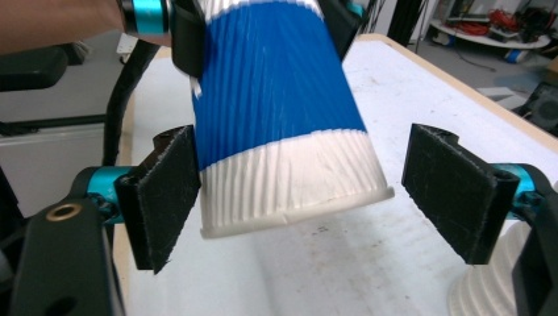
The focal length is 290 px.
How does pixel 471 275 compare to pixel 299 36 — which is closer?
pixel 299 36

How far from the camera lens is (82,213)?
0.07m

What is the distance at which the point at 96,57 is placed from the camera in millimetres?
1950

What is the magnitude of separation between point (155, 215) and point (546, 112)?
1.75 m

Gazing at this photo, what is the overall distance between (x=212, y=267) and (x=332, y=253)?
0.10 m

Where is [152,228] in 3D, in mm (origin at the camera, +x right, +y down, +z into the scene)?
(-33, 19, 75)

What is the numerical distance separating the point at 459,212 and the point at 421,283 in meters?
0.18

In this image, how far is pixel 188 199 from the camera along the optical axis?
3.83 inches

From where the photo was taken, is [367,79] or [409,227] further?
[367,79]

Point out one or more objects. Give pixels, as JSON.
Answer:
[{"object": "cup", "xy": [277, 119]}]

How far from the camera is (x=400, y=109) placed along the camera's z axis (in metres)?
0.42

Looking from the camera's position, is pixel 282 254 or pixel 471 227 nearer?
pixel 471 227

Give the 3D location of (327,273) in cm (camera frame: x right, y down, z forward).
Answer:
(3.9, 9.2, 22.8)

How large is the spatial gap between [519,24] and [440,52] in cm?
69.3

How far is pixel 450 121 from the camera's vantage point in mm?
404

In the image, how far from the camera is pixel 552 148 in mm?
373

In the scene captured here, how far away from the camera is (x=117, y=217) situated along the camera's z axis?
0.253ft

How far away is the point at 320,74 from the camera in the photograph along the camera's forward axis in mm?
104
